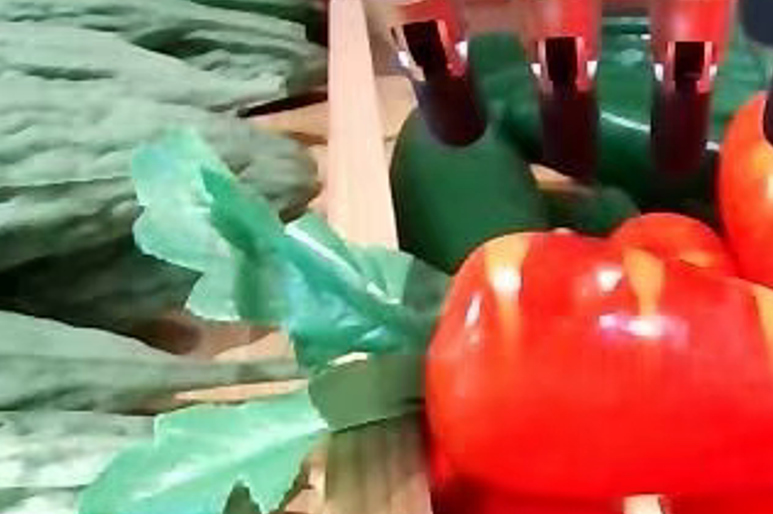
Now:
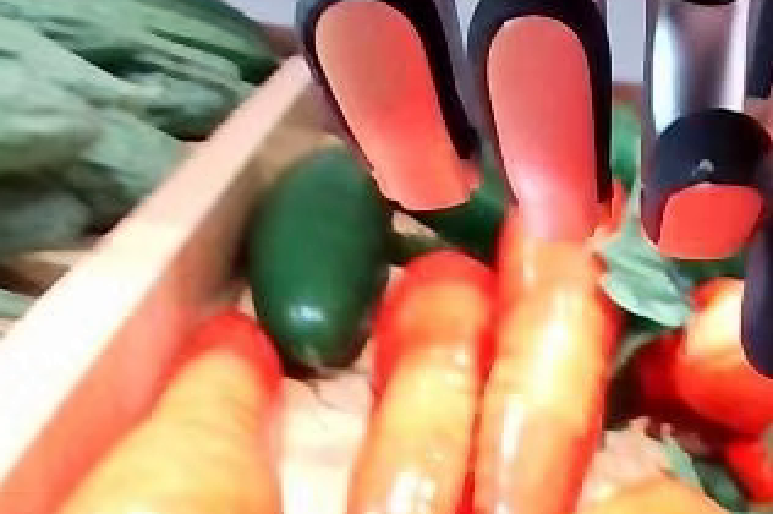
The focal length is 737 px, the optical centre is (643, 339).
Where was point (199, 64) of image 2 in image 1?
[255, 30]
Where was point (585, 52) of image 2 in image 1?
moved
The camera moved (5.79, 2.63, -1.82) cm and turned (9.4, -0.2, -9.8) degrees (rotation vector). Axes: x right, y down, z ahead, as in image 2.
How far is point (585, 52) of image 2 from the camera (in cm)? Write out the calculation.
Same point in image 1: it moved, so can't triangulate
Depth ≈ 8.6 cm
